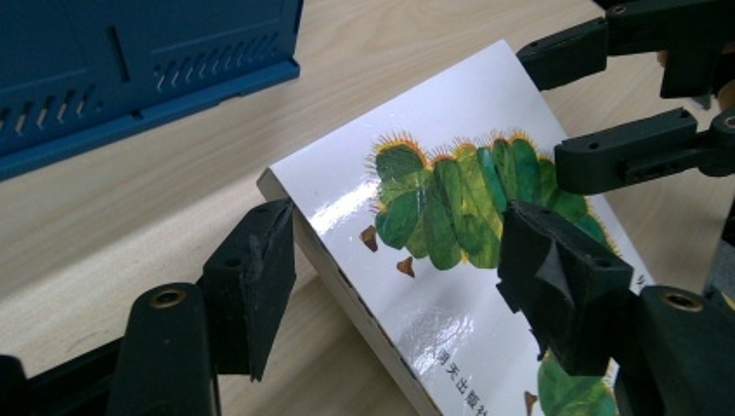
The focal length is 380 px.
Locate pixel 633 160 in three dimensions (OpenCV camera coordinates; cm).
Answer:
(9.1, -1.6, 12.7)

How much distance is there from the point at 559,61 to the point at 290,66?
0.433 feet

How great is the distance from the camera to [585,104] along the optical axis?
11.05 inches

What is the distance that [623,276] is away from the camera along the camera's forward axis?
0.063 m

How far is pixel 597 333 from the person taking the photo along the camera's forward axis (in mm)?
66

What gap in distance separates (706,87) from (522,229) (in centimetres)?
15.0

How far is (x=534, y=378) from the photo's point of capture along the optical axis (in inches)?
4.71

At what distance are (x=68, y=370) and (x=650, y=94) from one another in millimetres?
411

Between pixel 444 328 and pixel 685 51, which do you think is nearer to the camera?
pixel 444 328

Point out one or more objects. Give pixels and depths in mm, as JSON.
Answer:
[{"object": "book", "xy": [434, 208], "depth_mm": 121}, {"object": "rack", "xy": [130, 59], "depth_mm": 139}]

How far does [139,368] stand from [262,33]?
0.530ft

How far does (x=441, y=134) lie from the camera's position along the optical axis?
13.2 cm

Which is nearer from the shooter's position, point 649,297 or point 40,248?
point 649,297

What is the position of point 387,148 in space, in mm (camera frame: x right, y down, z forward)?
(6, -17, 105)

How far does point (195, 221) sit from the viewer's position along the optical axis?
0.492 ft

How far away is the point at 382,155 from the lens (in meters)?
0.103

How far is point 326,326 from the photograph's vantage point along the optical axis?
5.72 inches

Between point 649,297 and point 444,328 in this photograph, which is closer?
point 649,297
